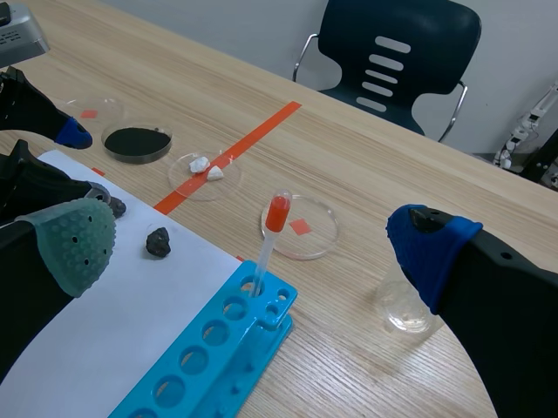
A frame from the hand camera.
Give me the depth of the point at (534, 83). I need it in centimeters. The depth is 149.8 centimeters.
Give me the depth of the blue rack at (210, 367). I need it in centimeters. 21.1 centimeters.
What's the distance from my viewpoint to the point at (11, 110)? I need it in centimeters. Close to 30.5 centimeters.
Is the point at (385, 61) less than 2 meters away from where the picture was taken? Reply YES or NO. YES
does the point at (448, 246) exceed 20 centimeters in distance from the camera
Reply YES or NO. NO
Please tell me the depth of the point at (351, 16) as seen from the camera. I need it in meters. Looks like 1.016 meters.
